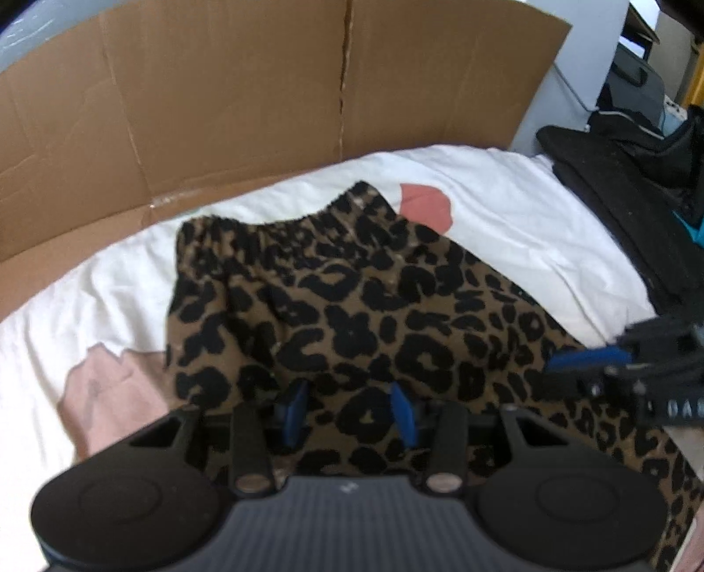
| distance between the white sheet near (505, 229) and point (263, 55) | 11 inches |
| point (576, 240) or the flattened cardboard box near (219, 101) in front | The flattened cardboard box near (219, 101) |
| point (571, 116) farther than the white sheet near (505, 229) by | 3 inches |
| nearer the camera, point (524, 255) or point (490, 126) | Point (524, 255) |
